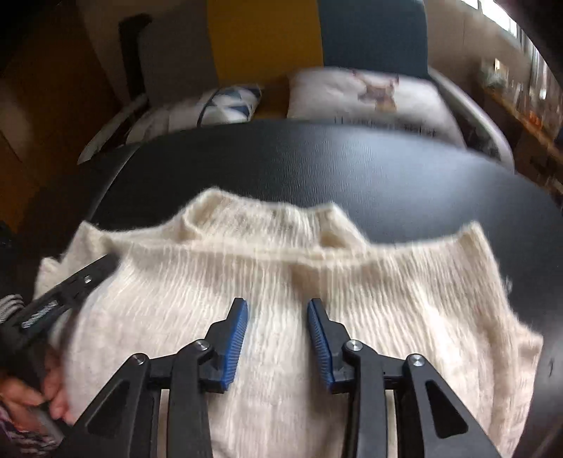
How far into the scene is the surface at column 299, row 208, counting from the camera? No need to be exact. Use a full sentence.
The distance from the camera to the surface at column 299, row 208 comes out to 170 mm.

distance camera the surface at column 383, row 326
No need to be exact. Use a full sentence.
The camera is separated from the surface at column 383, row 326 by 99 mm.

What's the depth to the surface at column 367, row 350? No need to be exact. Use a full sentence.
The surface at column 367, row 350 sits 68 mm from the camera.

Where along the depth axis is the surface at column 431, row 182, counting from the camera? No need to be exact. Use a full sentence.
The distance from the camera to the surface at column 431, row 182 is 173 mm.

which one is more distant the surface at column 349, row 107 or the surface at column 167, row 103
Use a full sentence.
Of the surface at column 349, row 107 and the surface at column 167, row 103, the one farther from the camera is the surface at column 167, row 103.

Along the viewing direction, how far away is the surface at column 277, row 356? No need to be exact. Use a full sentence.
Along the camera's viewing axis, the surface at column 277, row 356 is 98 mm out.

Based on this photo, what's the distance between the surface at column 349, row 107 and the surface at column 277, row 356? No need to be exact. Use a full sentence.
The surface at column 349, row 107 and the surface at column 277, row 356 sit about 533 mm from each other.

